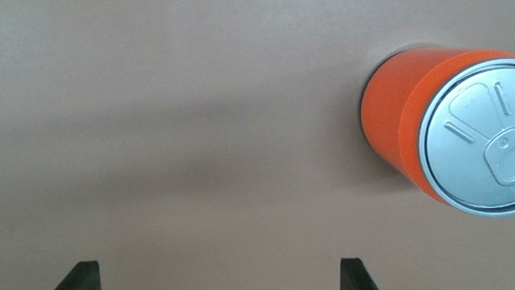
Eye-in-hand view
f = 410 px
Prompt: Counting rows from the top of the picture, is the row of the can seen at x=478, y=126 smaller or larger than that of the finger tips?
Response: Smaller.

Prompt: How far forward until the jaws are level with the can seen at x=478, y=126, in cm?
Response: 24.7 cm.

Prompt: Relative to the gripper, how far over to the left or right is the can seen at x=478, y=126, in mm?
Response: Right by 246 mm.

